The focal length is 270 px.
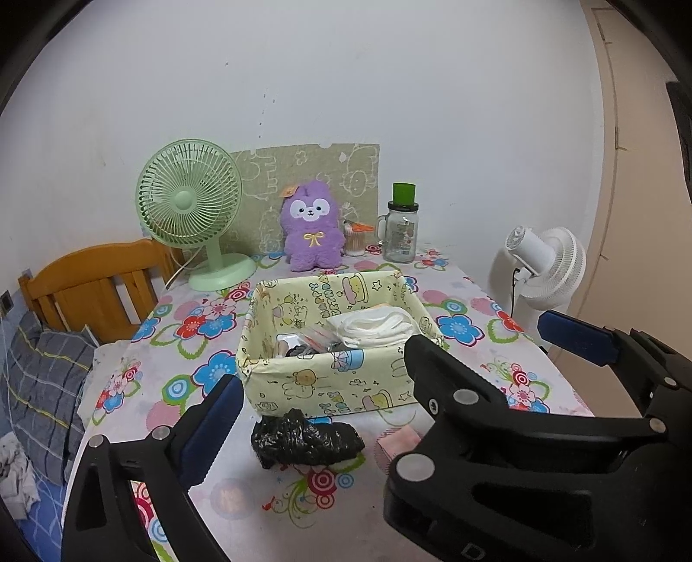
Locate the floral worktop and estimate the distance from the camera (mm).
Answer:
(182, 346), 373 mm

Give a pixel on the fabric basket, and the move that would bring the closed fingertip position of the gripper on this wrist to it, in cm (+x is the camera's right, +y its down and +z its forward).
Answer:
[328, 389], offset (-1.9, 4.9, 11.6)

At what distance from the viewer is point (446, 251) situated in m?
0.80

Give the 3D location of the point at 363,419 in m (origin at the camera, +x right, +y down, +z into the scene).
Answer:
(0.016, 0.130, 0.274)

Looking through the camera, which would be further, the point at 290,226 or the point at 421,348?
the point at 290,226

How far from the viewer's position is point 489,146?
0.63 m

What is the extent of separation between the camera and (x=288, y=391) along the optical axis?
0.24 meters

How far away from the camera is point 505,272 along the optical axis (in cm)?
88.1

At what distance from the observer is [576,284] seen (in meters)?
0.56

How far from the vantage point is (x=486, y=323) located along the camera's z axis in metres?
0.42

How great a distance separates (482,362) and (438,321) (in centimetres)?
10.9

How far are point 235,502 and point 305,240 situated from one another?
504 millimetres

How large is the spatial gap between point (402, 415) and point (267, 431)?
14.8 cm

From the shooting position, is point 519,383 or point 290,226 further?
point 290,226

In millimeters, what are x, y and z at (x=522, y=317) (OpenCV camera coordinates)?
(812, 69, 1055)

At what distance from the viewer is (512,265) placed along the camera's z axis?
0.87 meters

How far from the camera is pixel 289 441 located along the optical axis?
219 mm

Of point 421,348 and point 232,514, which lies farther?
point 232,514

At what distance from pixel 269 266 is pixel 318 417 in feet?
1.45
